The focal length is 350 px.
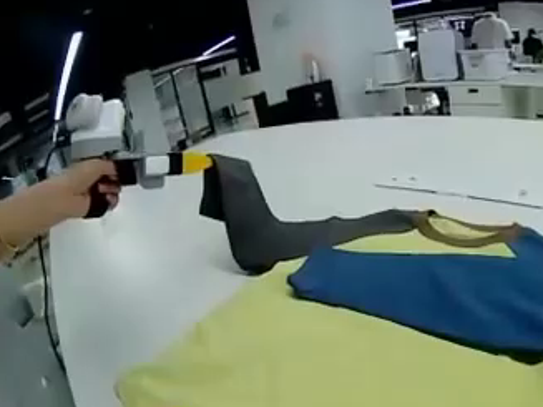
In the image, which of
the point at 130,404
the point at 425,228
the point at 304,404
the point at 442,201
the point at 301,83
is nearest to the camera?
the point at 304,404

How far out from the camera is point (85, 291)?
0.60 metres

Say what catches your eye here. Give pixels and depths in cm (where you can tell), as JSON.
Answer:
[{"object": "blue chest band", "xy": [457, 288]}, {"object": "sleeve", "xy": [241, 221], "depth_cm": 46.4}]

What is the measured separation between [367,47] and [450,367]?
313.4 centimetres

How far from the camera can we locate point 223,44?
5658 millimetres

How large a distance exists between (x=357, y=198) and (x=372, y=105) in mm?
2577

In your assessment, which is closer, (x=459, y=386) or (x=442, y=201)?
(x=459, y=386)

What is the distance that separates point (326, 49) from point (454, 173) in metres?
2.47

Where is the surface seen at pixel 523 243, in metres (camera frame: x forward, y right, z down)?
(0.313, 0.277, 0.038)

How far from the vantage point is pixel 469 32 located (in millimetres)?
3820

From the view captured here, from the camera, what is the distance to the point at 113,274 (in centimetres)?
61.4

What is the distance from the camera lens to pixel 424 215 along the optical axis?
1.419 feet

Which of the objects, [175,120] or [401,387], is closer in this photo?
[401,387]

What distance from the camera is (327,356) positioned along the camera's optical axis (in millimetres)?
271

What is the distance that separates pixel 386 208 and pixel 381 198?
4.4cm

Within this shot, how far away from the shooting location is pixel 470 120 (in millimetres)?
927

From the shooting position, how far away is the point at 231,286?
0.43 m

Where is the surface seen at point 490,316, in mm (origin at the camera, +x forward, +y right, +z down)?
(237, 179, 93)
